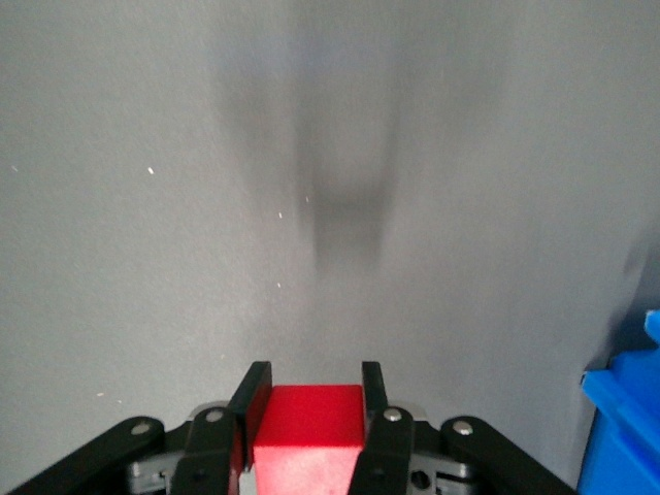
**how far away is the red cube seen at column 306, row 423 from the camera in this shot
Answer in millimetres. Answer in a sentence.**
Along the camera's viewing axis, the red cube seen at column 306, row 423 is 128mm out.

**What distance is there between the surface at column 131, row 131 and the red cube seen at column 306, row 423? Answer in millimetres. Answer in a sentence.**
From the surface at column 131, row 131 to the red cube seen at column 306, row 423 it is 162mm.

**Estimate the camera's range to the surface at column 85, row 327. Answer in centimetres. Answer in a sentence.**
From where the picture was taken, the surface at column 85, row 327 is about 23.1cm away.

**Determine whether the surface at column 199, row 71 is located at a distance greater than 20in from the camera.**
No.

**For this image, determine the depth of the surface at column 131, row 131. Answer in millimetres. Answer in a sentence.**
The range from the camera to the surface at column 131, row 131 is 197mm.

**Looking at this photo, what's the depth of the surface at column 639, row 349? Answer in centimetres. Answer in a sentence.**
In this image, the depth of the surface at column 639, row 349 is roughly 28.2cm.

